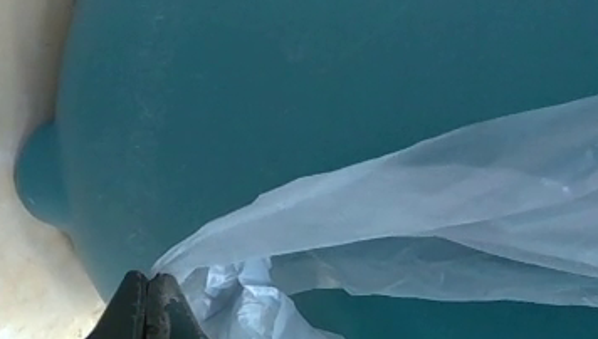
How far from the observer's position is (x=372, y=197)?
13.8 cm

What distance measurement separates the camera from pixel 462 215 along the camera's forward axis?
140 mm

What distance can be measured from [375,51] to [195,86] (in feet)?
0.150

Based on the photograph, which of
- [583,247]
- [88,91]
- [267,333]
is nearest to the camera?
[583,247]

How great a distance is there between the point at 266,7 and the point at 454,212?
0.067 meters

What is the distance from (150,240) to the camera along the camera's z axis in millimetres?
190

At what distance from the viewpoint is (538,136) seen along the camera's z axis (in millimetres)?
141

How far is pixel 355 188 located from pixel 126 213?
0.080 meters

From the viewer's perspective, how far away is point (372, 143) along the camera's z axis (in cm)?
15.4

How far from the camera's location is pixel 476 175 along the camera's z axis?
14.0cm

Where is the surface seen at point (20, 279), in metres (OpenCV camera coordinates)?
(-0.094, 0.037, 0.233)

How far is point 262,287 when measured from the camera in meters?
0.158

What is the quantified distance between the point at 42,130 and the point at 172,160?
0.240 ft

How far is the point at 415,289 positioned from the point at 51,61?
0.145 metres

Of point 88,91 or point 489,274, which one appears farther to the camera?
point 88,91

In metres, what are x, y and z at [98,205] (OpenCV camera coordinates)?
(-0.058, 0.010, 0.203)

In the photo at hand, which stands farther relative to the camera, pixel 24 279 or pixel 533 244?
pixel 24 279

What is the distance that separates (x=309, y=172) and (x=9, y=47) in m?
0.113

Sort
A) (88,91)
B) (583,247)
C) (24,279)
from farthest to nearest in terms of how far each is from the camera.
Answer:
(24,279)
(88,91)
(583,247)

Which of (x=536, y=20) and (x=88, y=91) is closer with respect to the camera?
(x=536, y=20)

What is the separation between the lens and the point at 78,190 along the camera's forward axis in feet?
0.695

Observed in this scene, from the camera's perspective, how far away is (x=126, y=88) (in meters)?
0.192

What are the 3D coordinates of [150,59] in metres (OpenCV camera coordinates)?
(-0.039, -0.029, 0.188)
